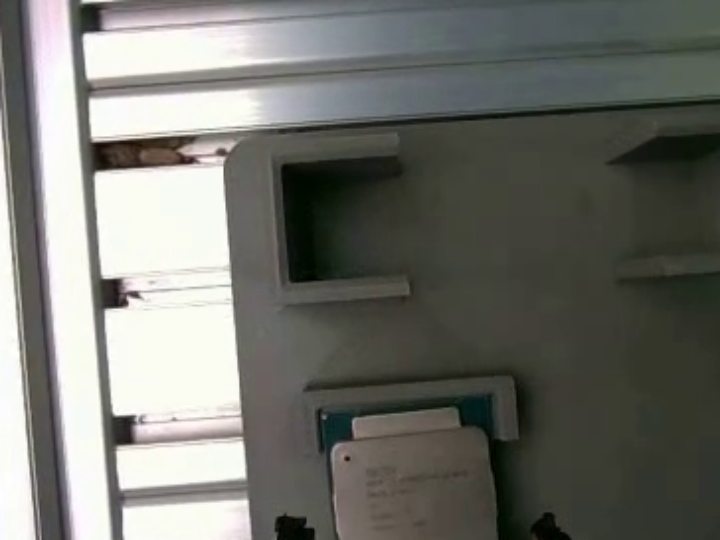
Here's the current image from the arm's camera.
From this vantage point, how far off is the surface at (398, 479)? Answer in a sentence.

The surface at (398, 479) is at a depth of 20.4 centimeters.

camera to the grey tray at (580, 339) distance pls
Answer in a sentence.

Measured from the camera, the grey tray at (580, 339) is 21.9 centimeters away.

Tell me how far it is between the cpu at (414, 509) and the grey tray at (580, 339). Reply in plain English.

Straight-line distance, the cpu at (414, 509) to the grey tray at (580, 339): 6.6 centimeters.

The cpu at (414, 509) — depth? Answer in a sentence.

The distance between the lens and the cpu at (414, 509) is 20.4 centimeters.

